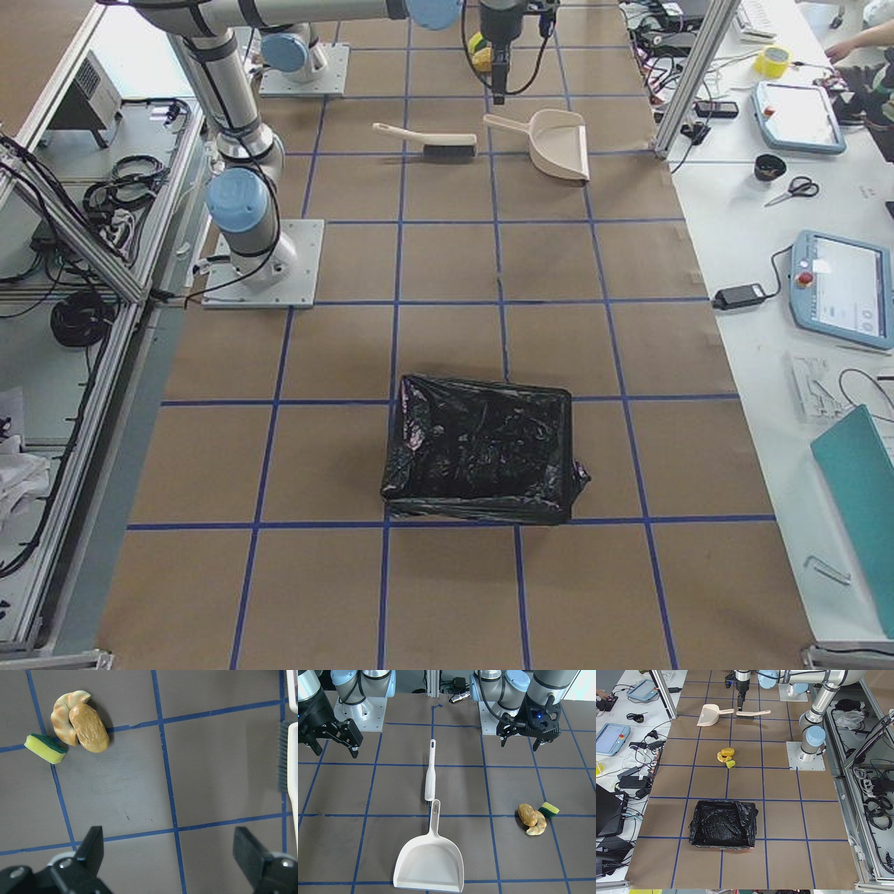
distance camera the surface at (15, 707)
Report lengths in cm. Roughly is fine. Format: JSON -> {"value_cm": 43}
In the actual world, the sponge at (46, 748) is how far from the croissant at (63, 714) in cm? Roughly is fine. Format: JSON -> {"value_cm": 7}
How far into the scene is the croissant at (63, 714), counting from the camera in cm? Roughly is fine. Format: JSON -> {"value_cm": 40}
